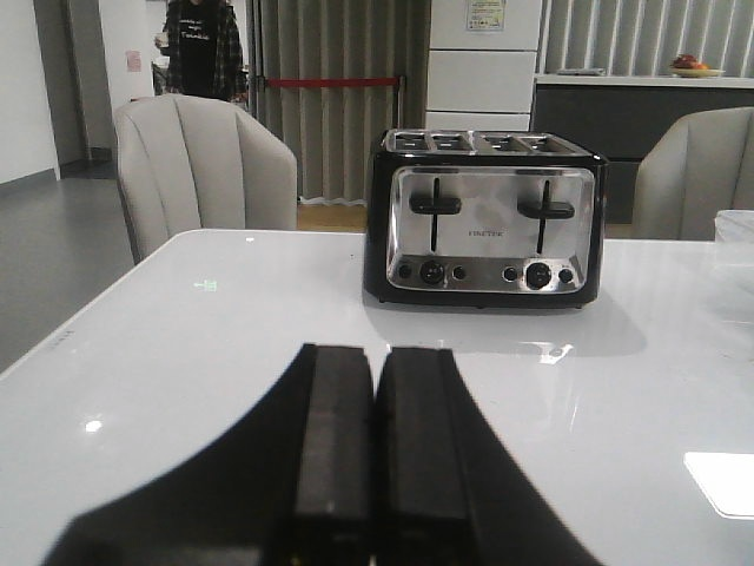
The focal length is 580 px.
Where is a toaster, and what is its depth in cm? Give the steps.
Pixel: (485, 218)
Opposite edges: (368, 214), (603, 222)
Apparent size = √((603 - 368)² + (222 - 214)²) = 235 px
Real size ≈ 25.1 cm
Depth = focal length · real size / apparent size = 580 · 25.1 / 235 = 61.9 cm
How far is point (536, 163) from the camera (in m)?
0.602
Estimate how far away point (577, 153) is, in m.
0.619
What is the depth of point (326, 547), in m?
0.073
